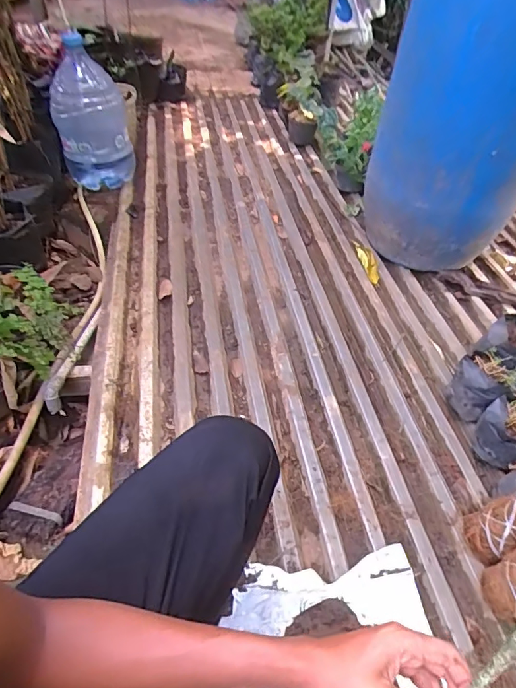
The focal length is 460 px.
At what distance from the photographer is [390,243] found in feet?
4.897

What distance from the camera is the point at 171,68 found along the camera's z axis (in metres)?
2.302

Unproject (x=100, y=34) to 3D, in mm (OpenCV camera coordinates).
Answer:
(-695, -1368, 2019)

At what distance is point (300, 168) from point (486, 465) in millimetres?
1409

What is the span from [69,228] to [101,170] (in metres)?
0.256

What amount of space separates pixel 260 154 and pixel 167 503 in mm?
1801

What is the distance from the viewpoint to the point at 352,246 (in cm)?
154.4

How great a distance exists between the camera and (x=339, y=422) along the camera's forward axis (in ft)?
3.381

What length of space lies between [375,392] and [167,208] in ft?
3.162

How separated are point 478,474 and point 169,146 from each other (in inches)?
64.67

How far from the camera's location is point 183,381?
1.082 metres

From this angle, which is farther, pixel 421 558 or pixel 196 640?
pixel 421 558

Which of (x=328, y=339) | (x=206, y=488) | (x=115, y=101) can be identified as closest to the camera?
(x=206, y=488)

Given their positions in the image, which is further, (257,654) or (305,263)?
(305,263)

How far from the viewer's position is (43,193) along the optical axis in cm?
146.6

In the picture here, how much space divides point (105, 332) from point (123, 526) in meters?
0.747

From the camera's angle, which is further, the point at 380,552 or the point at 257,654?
the point at 380,552

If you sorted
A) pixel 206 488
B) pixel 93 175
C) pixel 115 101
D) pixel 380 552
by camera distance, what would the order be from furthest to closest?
pixel 93 175
pixel 115 101
pixel 380 552
pixel 206 488

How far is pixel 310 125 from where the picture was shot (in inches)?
80.37

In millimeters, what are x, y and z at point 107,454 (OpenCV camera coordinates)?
(-296, 218, 900)

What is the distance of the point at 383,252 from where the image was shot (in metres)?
1.525

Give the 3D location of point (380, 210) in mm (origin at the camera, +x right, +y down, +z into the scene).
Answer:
(386, -422, 1443)

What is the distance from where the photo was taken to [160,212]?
158.0 centimetres
